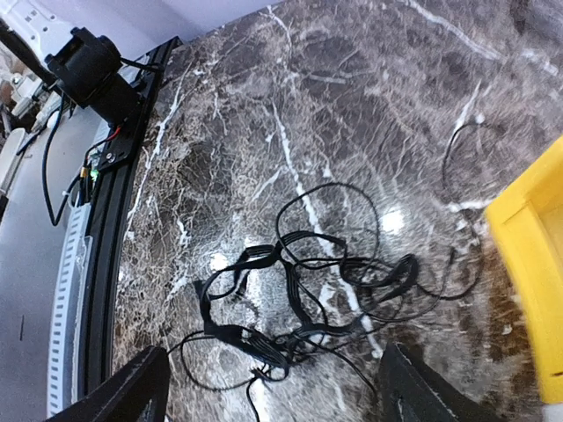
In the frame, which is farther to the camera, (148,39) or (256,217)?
(148,39)

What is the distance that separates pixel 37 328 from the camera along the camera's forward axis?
29.1cm

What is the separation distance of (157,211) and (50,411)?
0.276 metres

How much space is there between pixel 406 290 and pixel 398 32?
0.918 feet

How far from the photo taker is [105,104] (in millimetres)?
345

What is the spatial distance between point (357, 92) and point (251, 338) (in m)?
0.228

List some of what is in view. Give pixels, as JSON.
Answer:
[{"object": "yellow bin", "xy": [537, 290]}]

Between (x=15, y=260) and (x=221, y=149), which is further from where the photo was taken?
(x=15, y=260)

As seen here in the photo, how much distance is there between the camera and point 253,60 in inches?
13.69

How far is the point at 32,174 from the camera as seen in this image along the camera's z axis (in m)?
0.513

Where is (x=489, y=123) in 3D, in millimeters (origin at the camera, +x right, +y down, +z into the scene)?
(176, -71, 194)

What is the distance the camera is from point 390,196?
0.670ft

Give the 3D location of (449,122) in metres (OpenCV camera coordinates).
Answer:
(0.144, -0.072, 0.209)

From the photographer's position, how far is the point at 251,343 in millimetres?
188

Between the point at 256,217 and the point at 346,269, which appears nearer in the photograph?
the point at 346,269

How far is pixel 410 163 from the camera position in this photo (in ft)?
0.685

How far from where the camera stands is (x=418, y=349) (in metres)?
0.153

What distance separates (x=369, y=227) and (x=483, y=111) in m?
0.145
